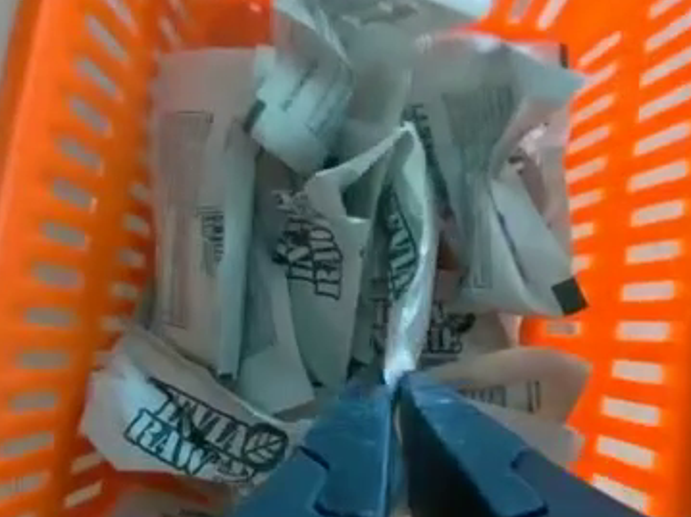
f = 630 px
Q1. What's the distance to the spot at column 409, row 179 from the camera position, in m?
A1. The depth is 0.118 meters.

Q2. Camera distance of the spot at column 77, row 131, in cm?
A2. It's 10.7 centimeters away.

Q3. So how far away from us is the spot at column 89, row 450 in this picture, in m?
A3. Looks like 0.121 meters.

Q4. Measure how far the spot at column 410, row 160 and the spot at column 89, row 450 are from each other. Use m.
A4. Best guess: 0.084 meters.

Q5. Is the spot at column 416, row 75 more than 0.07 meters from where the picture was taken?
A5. yep

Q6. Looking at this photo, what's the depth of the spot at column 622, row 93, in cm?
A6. Its depth is about 12.8 centimeters.

